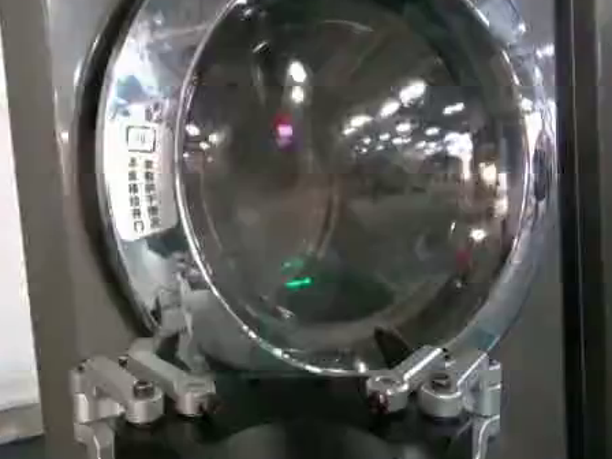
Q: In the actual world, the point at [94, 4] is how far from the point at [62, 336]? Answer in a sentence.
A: In the real scene, the point at [94, 4] and the point at [62, 336] are separated by 315 mm, point to point.
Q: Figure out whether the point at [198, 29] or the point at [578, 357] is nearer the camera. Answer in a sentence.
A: Comparing how far the point at [578, 357] and the point at [198, 29] are from the camera, the nearer is the point at [198, 29].
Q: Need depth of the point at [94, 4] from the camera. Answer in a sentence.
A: From the lens, the point at [94, 4] is about 404 mm away.
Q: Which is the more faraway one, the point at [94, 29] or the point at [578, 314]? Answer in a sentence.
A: For the point at [94, 29] versus the point at [578, 314], the deeper object is the point at [578, 314].
